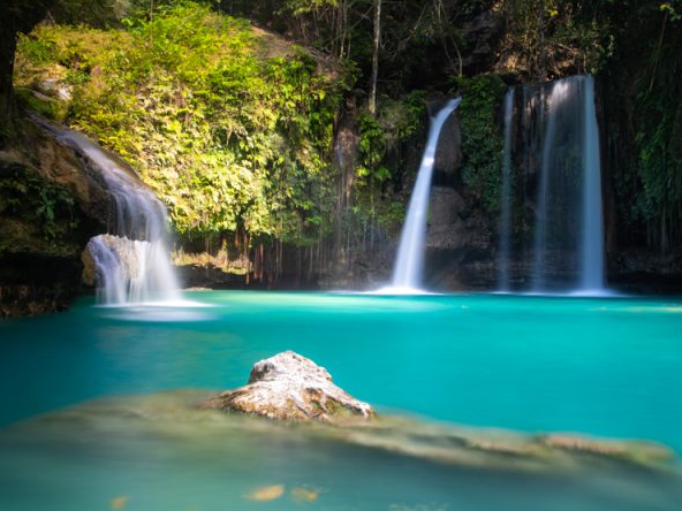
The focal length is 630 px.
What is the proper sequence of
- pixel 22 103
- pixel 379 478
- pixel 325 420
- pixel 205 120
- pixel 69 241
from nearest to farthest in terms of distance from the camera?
pixel 379 478, pixel 325 420, pixel 69 241, pixel 22 103, pixel 205 120

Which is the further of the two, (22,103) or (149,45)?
(149,45)

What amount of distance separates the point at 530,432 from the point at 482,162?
13830 millimetres

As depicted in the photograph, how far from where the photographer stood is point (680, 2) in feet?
39.7

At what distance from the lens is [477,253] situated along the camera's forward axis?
54.2 ft

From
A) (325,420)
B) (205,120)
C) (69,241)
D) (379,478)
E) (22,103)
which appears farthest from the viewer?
(205,120)

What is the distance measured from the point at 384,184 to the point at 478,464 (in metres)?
14.4

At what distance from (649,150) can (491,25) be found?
8081 mm

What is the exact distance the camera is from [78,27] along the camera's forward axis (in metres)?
15.0

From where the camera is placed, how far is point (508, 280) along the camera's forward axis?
16238 mm

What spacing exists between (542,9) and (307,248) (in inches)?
367

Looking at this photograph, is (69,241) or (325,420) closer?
(325,420)

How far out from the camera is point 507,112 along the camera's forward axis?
640 inches

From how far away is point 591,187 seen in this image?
1510 cm

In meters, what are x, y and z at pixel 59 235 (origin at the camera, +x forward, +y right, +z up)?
(8.40, -3.71, 0.26)

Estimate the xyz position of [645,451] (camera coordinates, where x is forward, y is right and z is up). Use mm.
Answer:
(2903, 1436, -926)

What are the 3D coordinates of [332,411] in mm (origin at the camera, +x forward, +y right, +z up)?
(3416, -46, -852)

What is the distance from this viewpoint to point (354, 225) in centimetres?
1638

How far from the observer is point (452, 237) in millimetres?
16392

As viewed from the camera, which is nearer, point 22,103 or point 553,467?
point 553,467

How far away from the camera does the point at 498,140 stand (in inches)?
640

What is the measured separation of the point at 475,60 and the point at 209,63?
8711mm

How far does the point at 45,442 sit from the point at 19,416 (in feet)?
2.26
